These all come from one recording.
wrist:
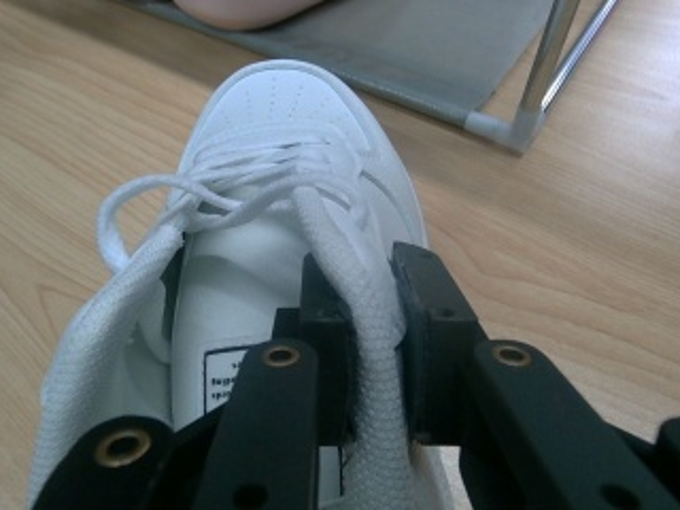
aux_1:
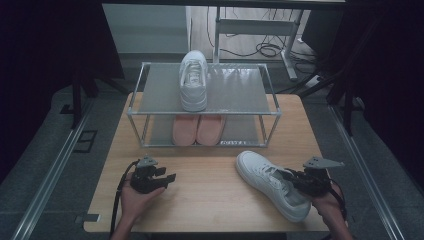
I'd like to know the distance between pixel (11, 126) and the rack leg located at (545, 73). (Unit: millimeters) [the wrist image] The straight-line distance between pixel (11, 126) and the rack leg located at (545, 73) is 316 mm.
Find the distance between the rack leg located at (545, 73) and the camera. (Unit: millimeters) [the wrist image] The rack leg located at (545, 73) appears at a camera distance of 210 mm.
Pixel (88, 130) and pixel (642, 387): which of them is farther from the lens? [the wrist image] Between pixel (642, 387) and pixel (88, 130), the one that lies farther from the camera is pixel (88, 130).
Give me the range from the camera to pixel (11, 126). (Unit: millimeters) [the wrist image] Pixel (11, 126) is at a depth of 291 mm.
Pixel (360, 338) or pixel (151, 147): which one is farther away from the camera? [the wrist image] In terms of distance to the camera, between pixel (360, 338) and pixel (151, 147) the larger belongs to pixel (151, 147).
